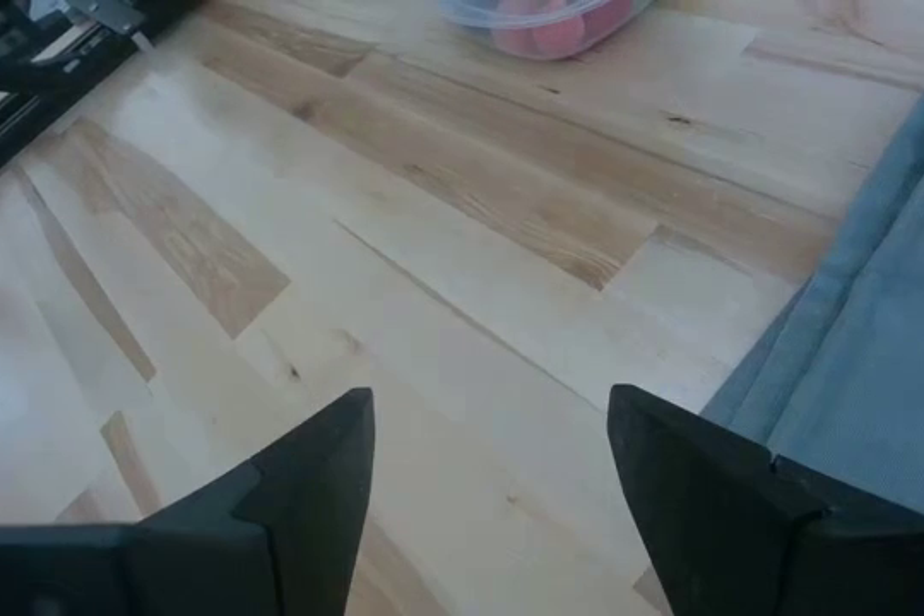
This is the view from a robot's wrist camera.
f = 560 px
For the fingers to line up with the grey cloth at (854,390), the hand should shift 12.8 centimetres right.
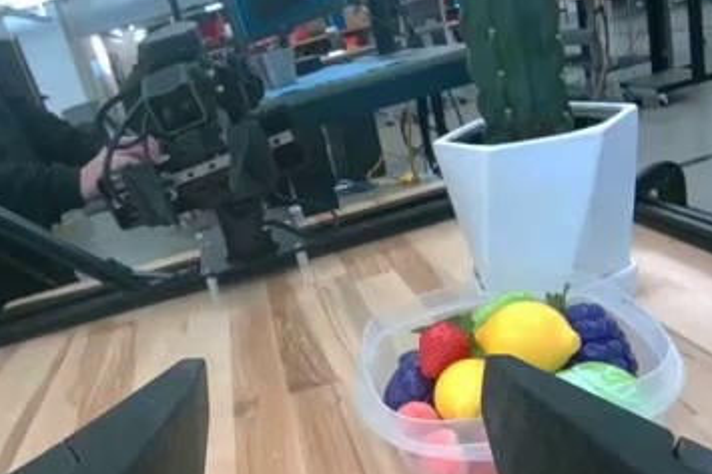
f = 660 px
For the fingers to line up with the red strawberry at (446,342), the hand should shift 8.6 centimetres right.
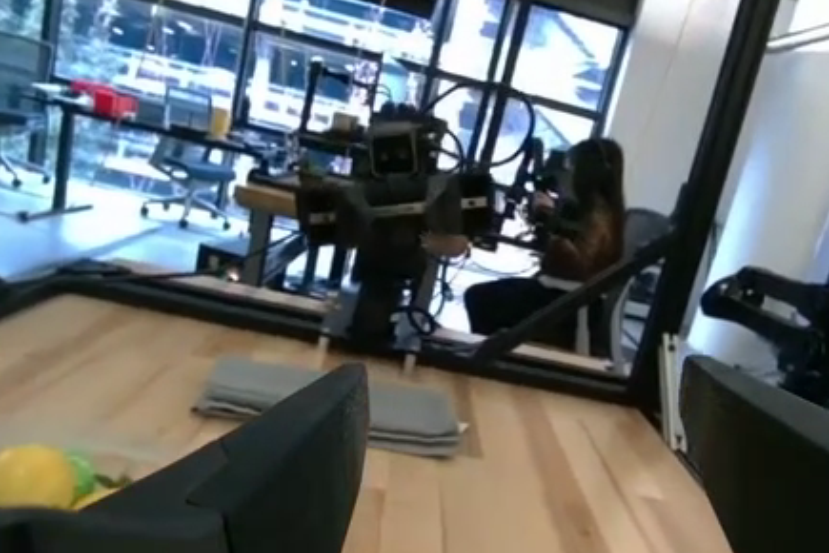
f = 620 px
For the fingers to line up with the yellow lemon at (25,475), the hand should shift 22.3 centimetres left.
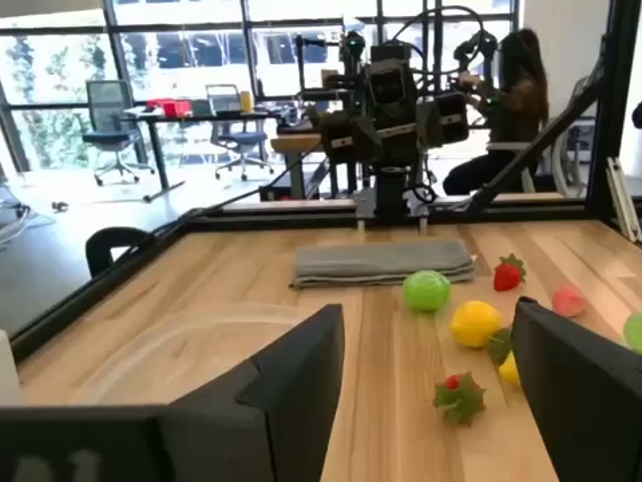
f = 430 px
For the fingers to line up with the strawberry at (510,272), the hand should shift 13.6 centimetres right.
